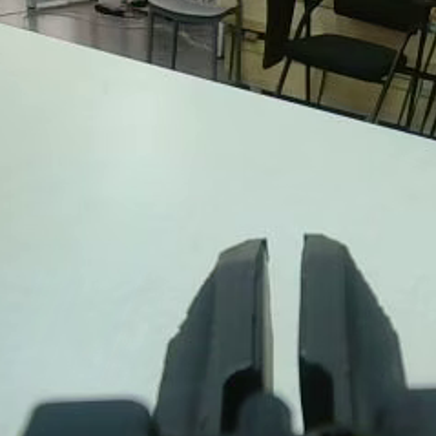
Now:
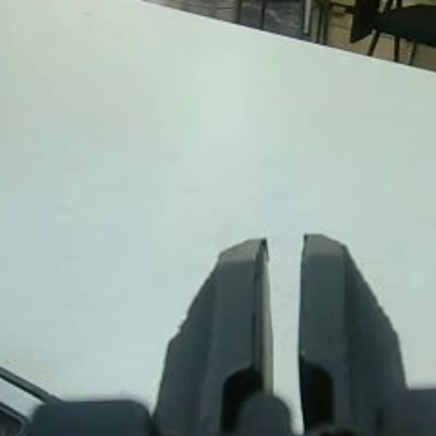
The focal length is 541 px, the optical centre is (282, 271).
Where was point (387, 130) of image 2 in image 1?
[298, 175]
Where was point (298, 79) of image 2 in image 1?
[212, 123]
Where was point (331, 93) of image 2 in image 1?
[244, 138]
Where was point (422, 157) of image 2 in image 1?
[330, 203]
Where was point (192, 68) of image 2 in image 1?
[106, 111]
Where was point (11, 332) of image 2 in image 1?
out of view
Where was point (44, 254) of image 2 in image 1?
out of view
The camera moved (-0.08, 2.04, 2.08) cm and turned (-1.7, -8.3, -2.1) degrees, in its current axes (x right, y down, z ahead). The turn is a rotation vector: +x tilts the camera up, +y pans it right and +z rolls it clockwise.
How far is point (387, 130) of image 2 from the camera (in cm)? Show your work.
In image 1: (298, 175)
Lens distortion: small
Corrected for the turn = (298, 175) rotated by (1.7, 8.3, 2.1) degrees = (382, 159)
Parallax in y = 159 - 130 = 29 px
Pixels from centre = 159 - 271 = -112 px
Depth = (focal length * move down - pixels from centre * move ahead) / parallax = (541 * 2.04 - (-112) * 2.08) / 29 = (1103.64 - (-232.96)) / 29 = 1336.6 / 29 = 46.1 cm
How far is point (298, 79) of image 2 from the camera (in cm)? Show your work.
In image 1: (212, 123)
Lens distortion: small
Corrected for the turn = (212, 123) rotated by (1.7, 8.3, 2.1) degrees = (296, 106)
Parallax in y = 106 - 79 = 27 px
Pixels from centre = 106 - 271 = -165 px
Depth = (focal length * move down - pixels from centre * move ahead) / parallax = (541 * 2.04 - (-165) * 2.08) / 27 = (1103.64 - (-343.2)) / 27 = 1446.84 / 27 = 53.6 cm
